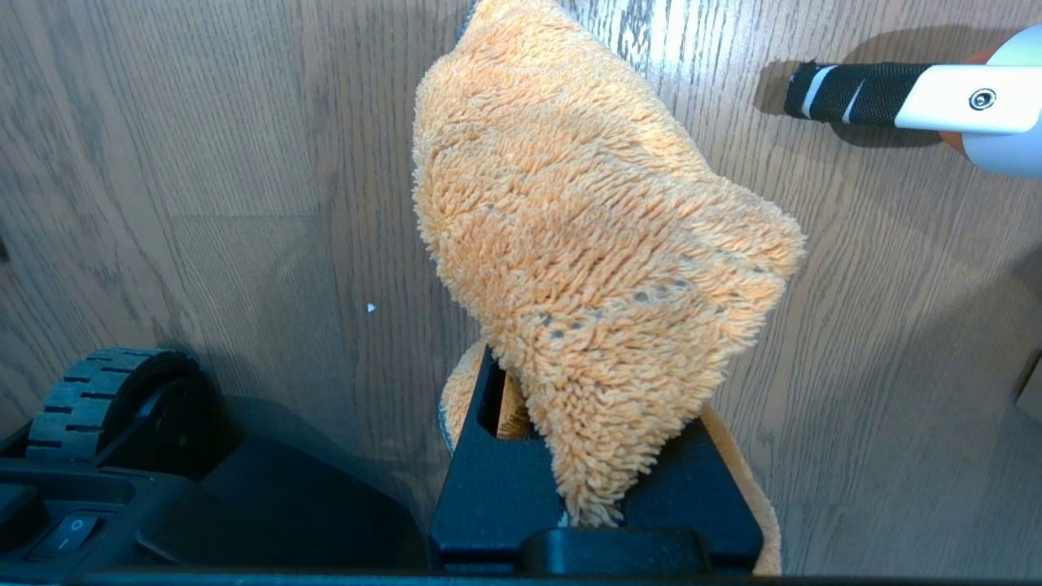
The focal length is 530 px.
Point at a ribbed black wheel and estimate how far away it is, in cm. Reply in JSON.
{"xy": [110, 381], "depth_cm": 38.6}
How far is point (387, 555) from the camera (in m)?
0.473
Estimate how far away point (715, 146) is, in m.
0.388
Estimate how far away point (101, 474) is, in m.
0.332
